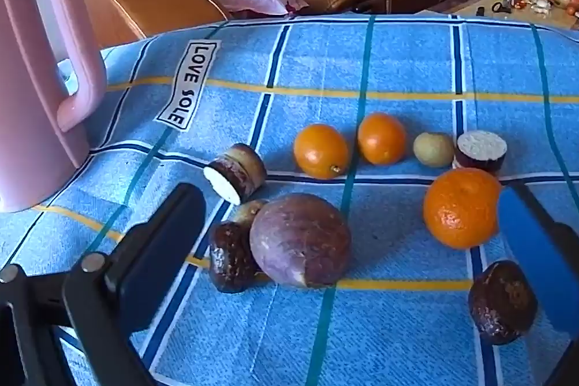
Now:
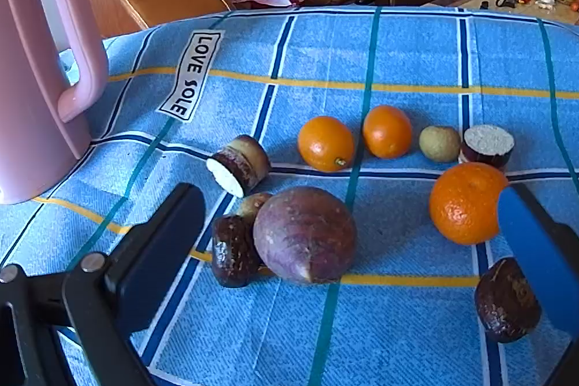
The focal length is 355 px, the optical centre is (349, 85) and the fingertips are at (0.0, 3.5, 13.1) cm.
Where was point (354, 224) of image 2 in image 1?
[348, 229]
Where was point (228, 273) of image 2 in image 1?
[225, 279]
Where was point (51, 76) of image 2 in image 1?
[49, 86]
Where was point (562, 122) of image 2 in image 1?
[556, 126]
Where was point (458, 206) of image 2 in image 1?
[451, 210]
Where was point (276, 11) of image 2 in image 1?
[271, 20]
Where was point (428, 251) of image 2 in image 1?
[422, 255]
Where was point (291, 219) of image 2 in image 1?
[286, 225]
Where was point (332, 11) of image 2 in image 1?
[327, 20]
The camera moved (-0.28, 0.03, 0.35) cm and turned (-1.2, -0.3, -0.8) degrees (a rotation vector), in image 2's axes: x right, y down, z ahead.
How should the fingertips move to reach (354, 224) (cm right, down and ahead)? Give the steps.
Same point in image 1: (348, 229)
Lens distortion: small
Corrected for the turn = (348, 229) rotated by (1.2, 0.3, 0.8) degrees = (348, 220)
Disparity in x = 348 − 354 = -6 px, too small to triangulate
Depth ≈ 16.1 cm
Right of the camera ≈ 0.2 cm
Down from the camera ≈ 6.6 cm
Offset = (right, down, depth) − fingertips = (0.2, 6.6, 16.1) − (0.0, 3.5, 13.1) = (0.2, 3.1, 3.0) cm
If I closed now, would that point be between the fingertips? no
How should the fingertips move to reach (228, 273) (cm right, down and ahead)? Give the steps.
Same point in image 1: (225, 279)
Lens distortion: too large to triangulate
Depth ≈ 14.3 cm
Right of the camera ≈ -5.7 cm
Down from the camera ≈ 8.9 cm
Offset = (right, down, depth) − fingertips = (-5.7, 8.9, 14.3) − (0.0, 3.5, 13.1) = (-5.7, 5.4, 1.2) cm
If I closed now, would that point be between the fingertips? no
